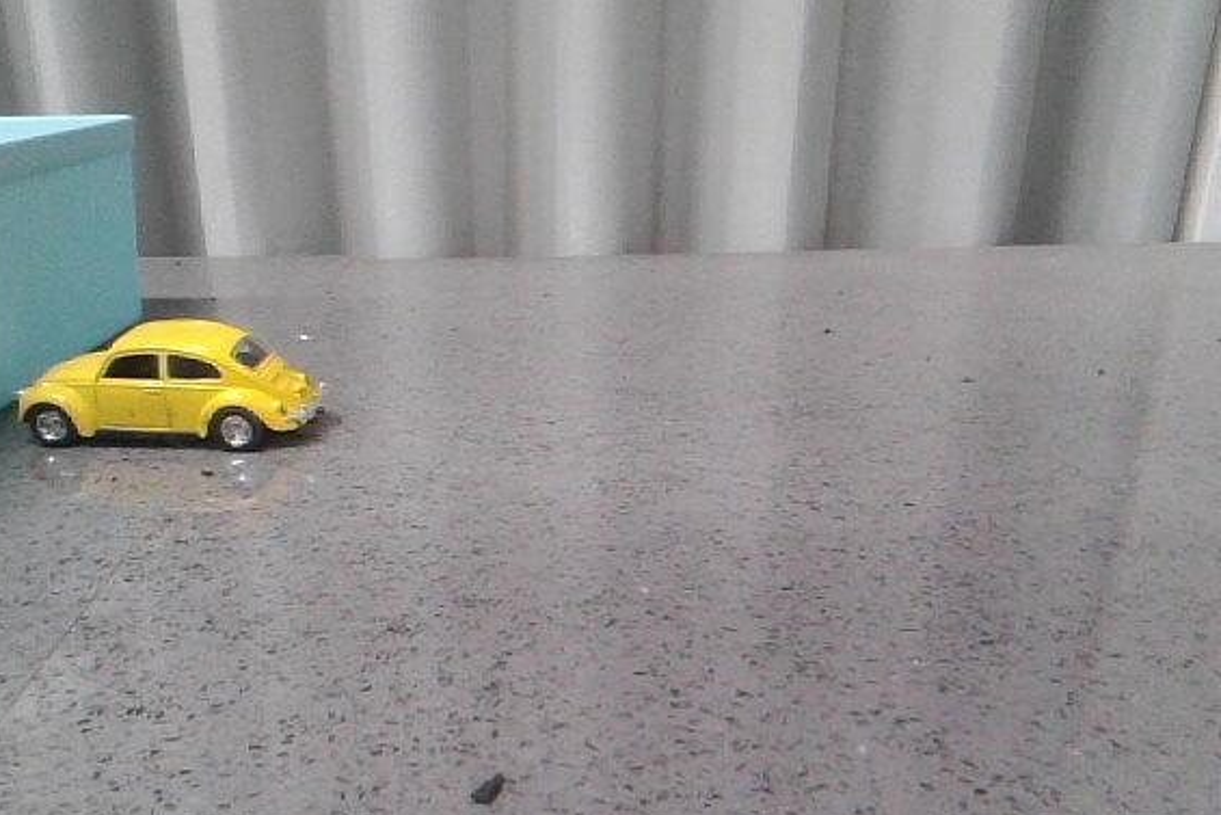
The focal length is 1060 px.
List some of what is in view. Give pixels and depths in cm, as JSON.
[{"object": "yellow toy beetle car", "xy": [215, 379], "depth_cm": 37.9}, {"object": "grey pleated curtain", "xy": [262, 124], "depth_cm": 71.6}]
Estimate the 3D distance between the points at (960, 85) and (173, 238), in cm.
57.1
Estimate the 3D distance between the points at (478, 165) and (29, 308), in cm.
38.8
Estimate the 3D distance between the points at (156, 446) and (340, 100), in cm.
47.1
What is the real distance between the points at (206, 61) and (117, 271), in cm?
23.0
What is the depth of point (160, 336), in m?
0.382
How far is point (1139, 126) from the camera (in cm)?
69.1
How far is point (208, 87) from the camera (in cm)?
69.0
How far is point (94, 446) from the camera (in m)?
0.388
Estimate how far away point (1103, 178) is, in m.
0.718
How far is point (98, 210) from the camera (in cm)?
50.3
